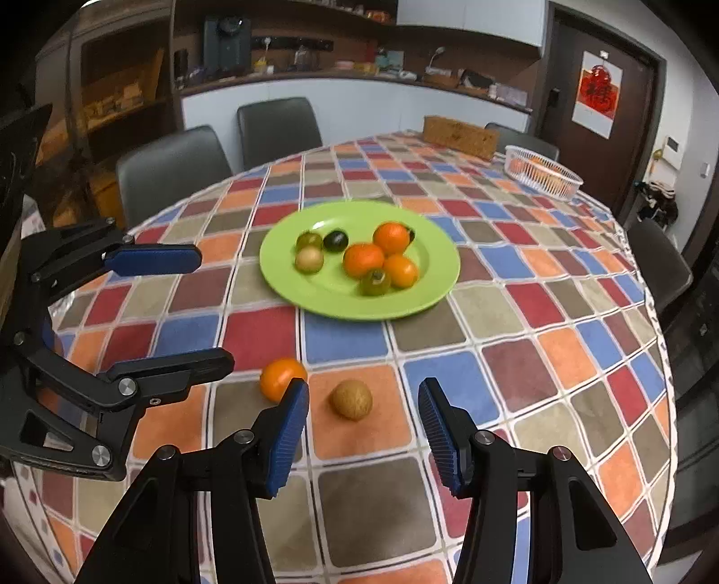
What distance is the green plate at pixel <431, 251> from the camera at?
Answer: 12.1 inches or so.
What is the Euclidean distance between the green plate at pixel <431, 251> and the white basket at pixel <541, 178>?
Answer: They're about 23.6 inches apart.
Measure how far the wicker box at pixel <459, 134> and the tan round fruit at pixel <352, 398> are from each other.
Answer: 35.4 inches or so.
